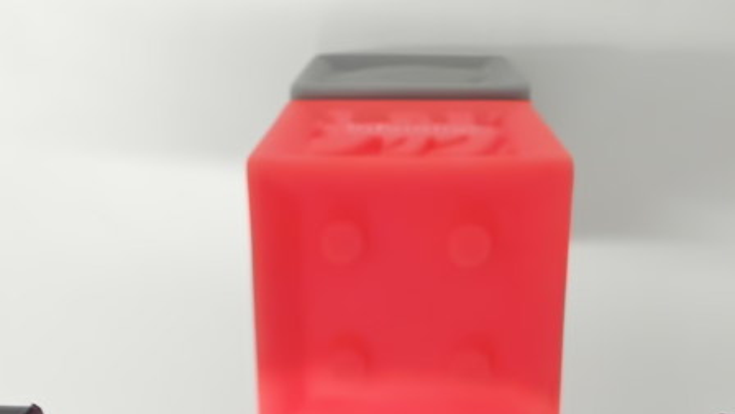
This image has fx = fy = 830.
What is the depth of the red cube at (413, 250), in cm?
14.0
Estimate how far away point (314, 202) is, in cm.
13.9
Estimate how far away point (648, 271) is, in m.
0.252
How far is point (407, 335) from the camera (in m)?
0.146
